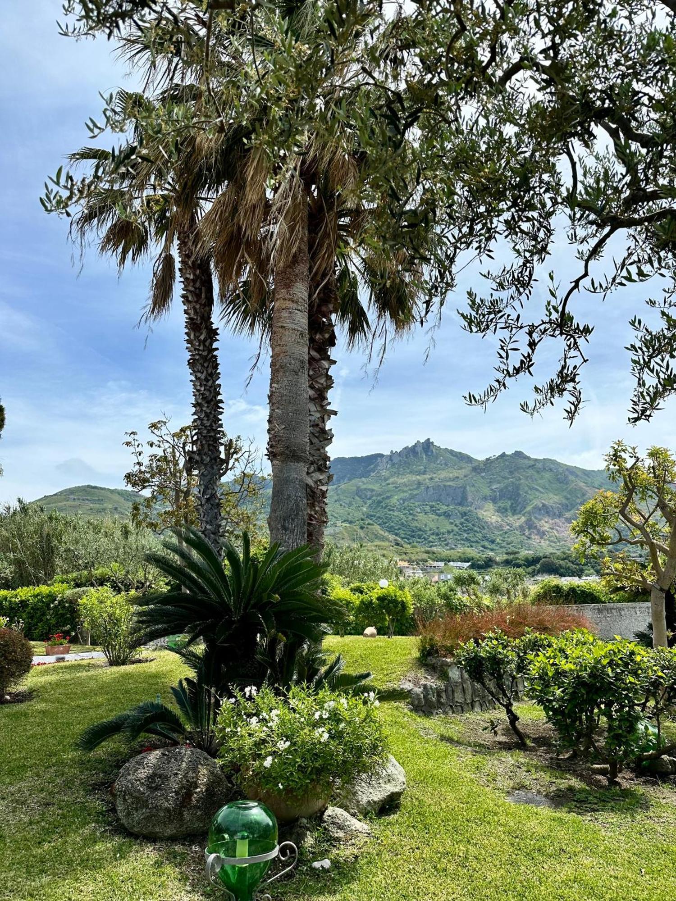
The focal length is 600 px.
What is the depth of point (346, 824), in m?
4.70
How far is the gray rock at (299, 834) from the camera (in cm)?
447.3
